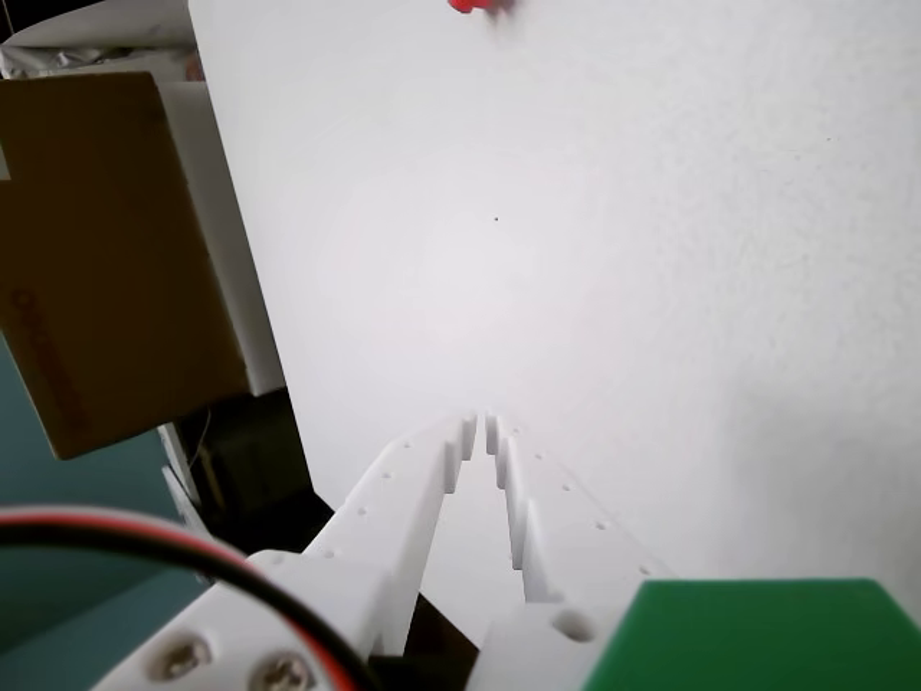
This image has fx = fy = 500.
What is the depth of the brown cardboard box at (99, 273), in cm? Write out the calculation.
True span ≈ 44.9 cm
Opposite edges: (39, 81), (148, 428)
Span in pixels = √((148 - 39)² + (428 - 81)²) = 364 px
Distance = focal length × true span / span in pixels = 500 × 44.9 / 364 = 61.7 cm
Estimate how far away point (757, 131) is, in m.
0.119
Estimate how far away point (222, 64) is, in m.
0.368
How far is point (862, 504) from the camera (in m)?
0.127
